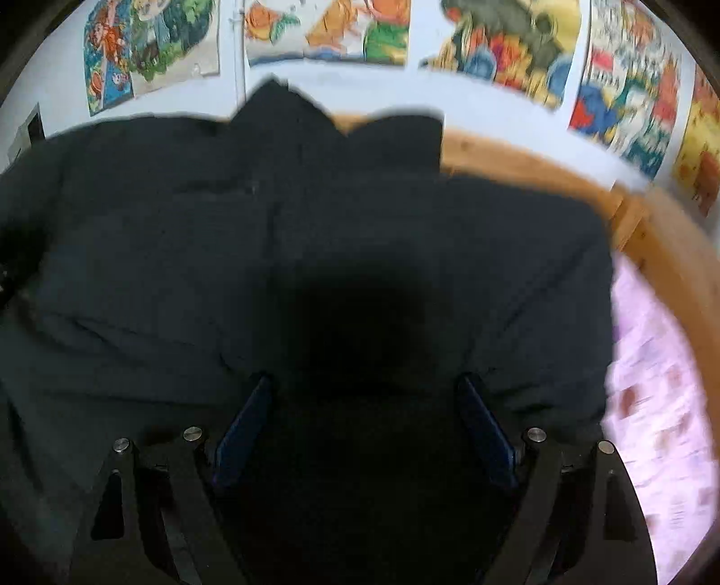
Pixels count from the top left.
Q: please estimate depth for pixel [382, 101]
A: 34 cm
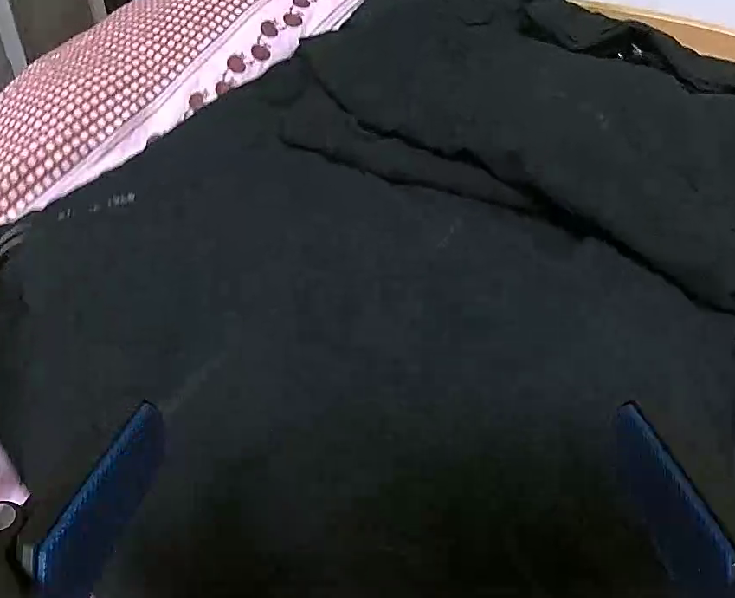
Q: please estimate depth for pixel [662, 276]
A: 24 cm
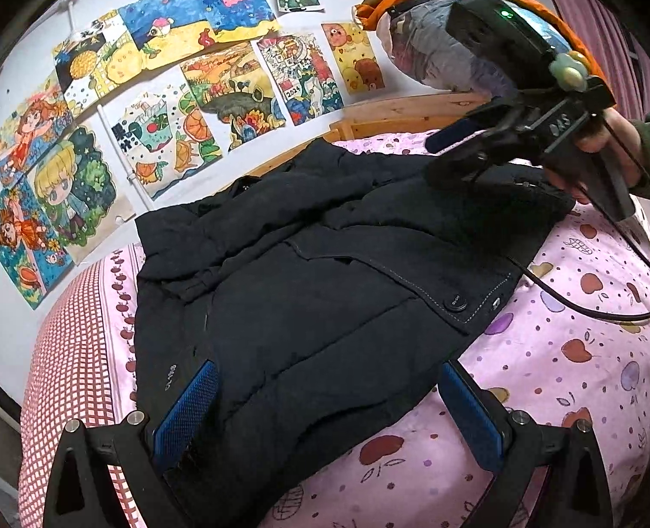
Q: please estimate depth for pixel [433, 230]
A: 19 cm
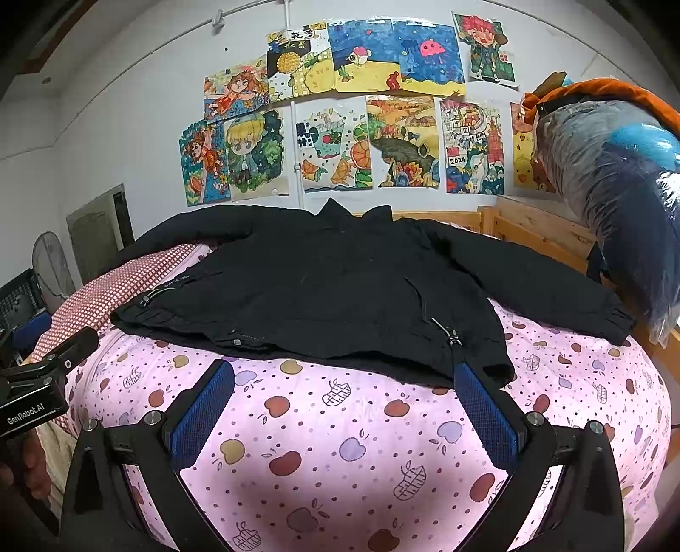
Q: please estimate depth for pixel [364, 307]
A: 31 cm
